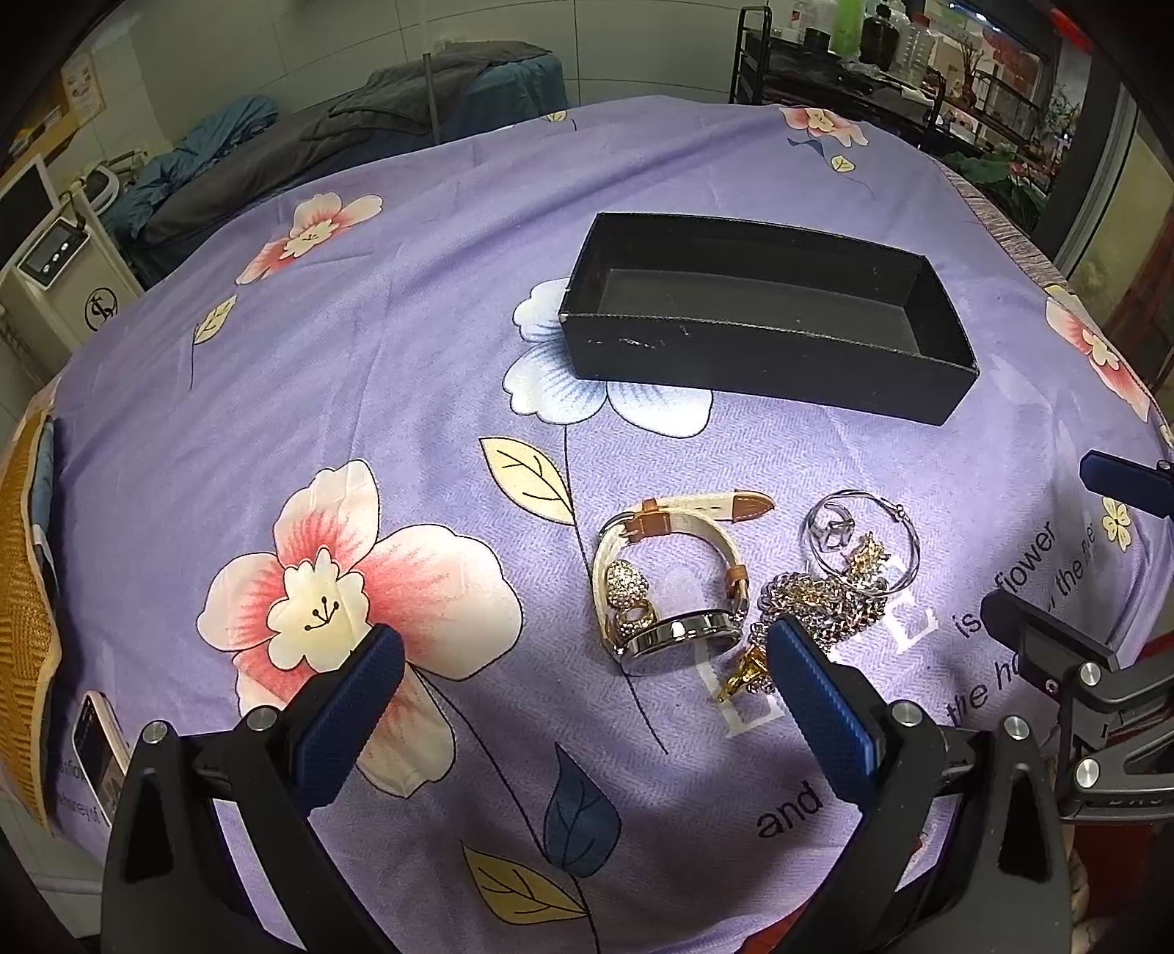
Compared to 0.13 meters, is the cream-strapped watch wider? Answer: no
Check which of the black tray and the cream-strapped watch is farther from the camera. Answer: black tray
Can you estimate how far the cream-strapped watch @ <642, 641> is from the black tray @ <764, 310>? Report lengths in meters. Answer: 0.191
